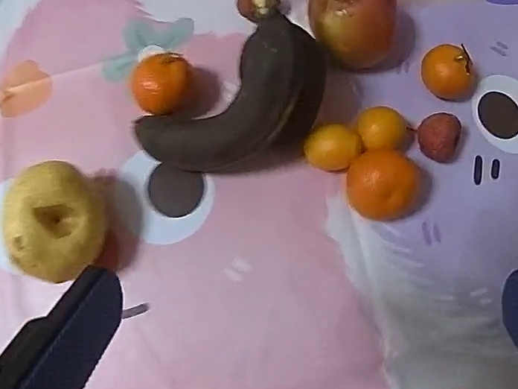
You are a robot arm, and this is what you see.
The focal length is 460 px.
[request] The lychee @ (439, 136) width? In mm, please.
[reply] 31 mm.
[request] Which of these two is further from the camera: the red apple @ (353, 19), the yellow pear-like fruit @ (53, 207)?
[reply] The red apple.
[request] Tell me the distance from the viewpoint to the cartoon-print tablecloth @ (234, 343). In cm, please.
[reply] 25.8 cm.
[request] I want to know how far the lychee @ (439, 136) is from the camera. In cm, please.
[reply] 29.3 cm.
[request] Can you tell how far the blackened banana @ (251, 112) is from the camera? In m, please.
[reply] 0.259 m.
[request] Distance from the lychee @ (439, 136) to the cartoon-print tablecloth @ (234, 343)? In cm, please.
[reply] 18.5 cm.
